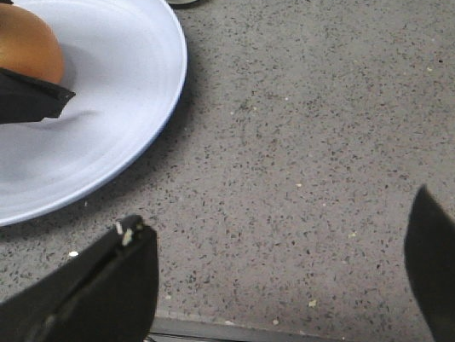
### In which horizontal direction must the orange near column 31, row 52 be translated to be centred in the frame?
right

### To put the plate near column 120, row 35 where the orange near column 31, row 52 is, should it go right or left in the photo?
left

